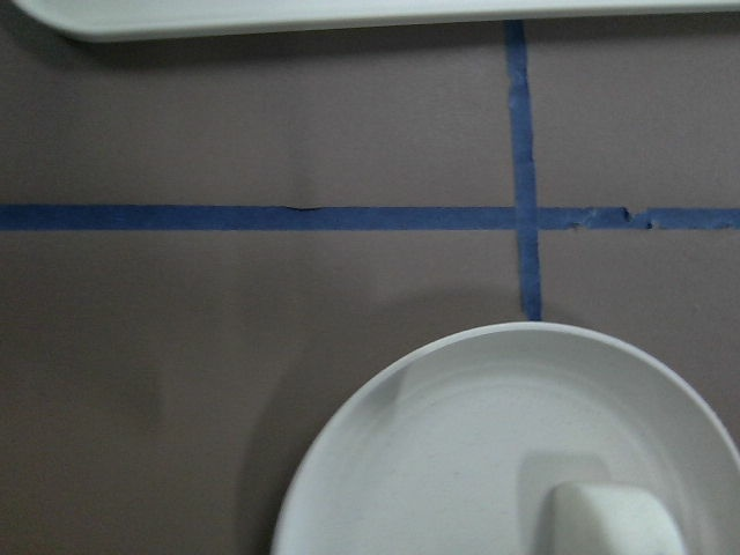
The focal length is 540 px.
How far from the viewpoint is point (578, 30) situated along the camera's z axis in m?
0.237

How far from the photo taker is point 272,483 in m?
0.210

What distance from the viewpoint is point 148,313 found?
0.678 ft

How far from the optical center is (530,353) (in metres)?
0.214

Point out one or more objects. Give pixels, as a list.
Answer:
- bun (614, 520)

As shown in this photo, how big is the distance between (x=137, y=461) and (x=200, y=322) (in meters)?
0.058

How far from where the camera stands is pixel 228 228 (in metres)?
0.212

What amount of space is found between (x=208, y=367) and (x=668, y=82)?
0.236m

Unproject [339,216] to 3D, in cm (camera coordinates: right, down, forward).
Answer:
(-1.3, -2.6, 21.9)

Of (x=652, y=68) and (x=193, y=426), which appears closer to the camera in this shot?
(x=193, y=426)

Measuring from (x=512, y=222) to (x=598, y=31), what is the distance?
95 mm

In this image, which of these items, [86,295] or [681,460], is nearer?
[86,295]

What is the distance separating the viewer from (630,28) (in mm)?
241

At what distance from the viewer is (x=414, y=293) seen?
222 millimetres

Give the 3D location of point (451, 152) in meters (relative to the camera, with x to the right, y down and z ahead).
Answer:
(0.034, -0.054, 0.227)

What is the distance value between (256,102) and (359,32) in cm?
5.2

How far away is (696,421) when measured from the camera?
0.723ft
